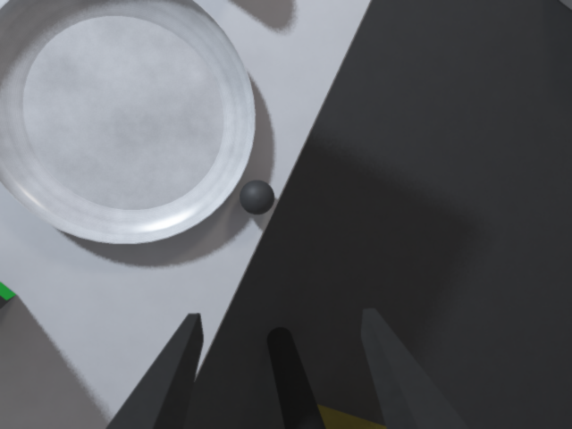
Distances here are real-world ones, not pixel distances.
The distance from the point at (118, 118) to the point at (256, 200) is 0.172 m.
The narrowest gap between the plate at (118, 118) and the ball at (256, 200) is 0.009 m.
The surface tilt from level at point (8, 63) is 25°.
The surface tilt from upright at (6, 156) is 58°.
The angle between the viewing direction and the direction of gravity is 12°.
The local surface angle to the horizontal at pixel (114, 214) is 21°.
